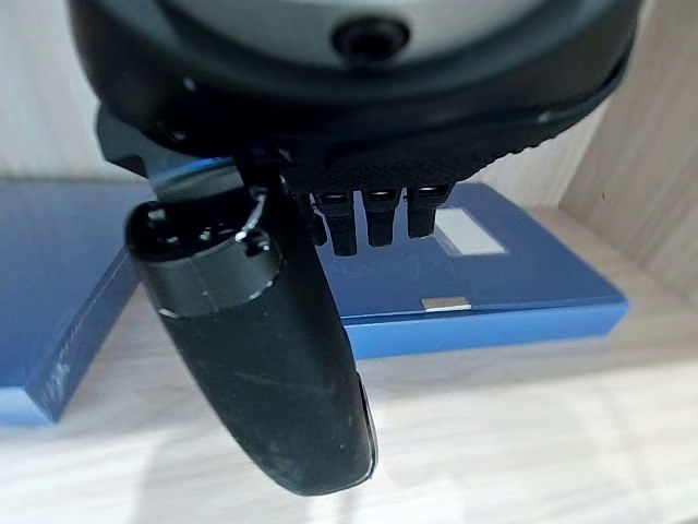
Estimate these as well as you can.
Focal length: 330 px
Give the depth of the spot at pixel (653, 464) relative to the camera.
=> 20.2 cm
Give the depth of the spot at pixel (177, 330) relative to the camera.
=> 6.1 cm
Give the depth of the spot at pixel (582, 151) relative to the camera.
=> 42.8 cm
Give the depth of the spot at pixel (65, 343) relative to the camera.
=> 19.7 cm
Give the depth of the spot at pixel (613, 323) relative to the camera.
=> 27.4 cm
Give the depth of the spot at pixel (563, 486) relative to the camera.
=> 18.8 cm
